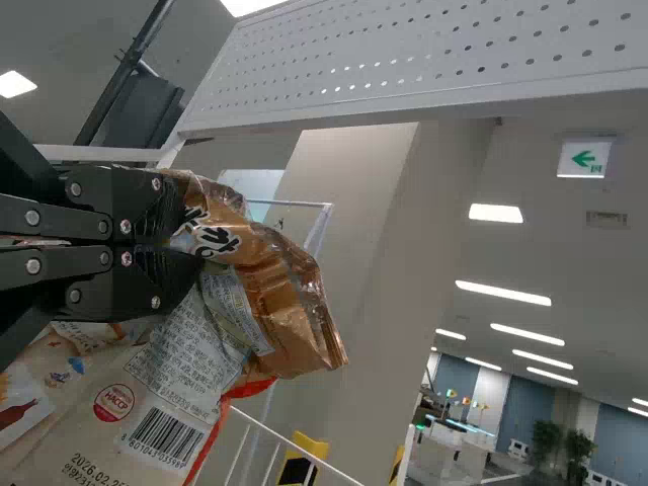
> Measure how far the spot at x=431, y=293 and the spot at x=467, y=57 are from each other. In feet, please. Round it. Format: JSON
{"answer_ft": 6}
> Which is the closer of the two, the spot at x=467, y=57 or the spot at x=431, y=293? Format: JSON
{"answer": "spot at x=467, y=57"}
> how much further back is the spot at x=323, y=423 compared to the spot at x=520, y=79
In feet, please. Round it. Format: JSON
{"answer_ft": 4}
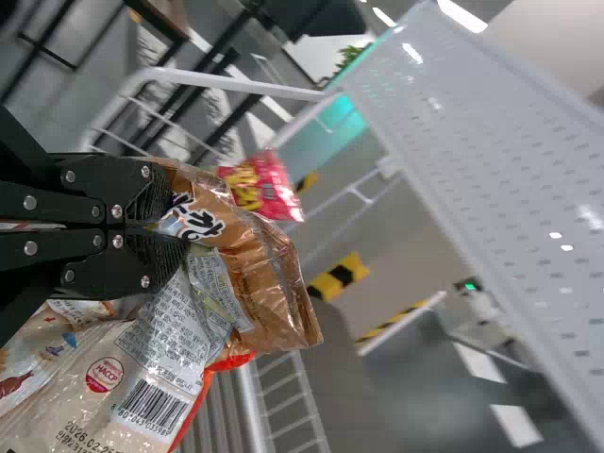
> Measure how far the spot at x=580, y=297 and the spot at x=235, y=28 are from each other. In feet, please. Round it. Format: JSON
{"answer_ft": 6}
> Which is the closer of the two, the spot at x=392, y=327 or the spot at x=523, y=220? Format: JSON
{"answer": "spot at x=523, y=220"}
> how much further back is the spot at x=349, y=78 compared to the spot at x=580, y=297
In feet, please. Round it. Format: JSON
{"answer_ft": 1}
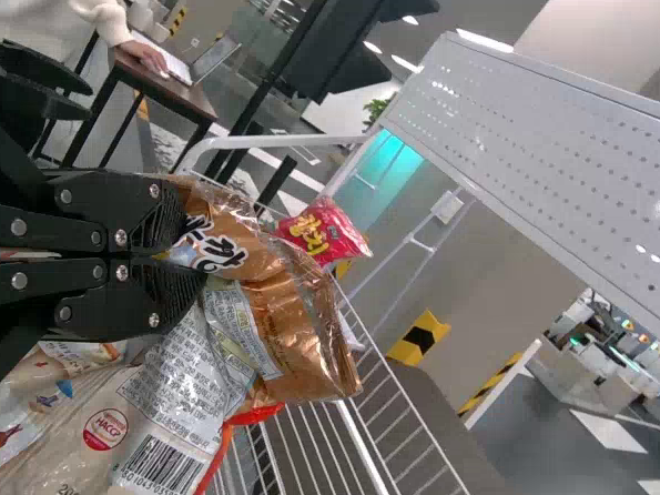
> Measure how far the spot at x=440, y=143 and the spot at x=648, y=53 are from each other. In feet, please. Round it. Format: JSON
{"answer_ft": 4}
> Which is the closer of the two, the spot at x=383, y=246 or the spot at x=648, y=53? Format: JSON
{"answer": "spot at x=648, y=53"}
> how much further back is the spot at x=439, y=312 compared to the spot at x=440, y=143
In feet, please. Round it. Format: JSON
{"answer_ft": 4}
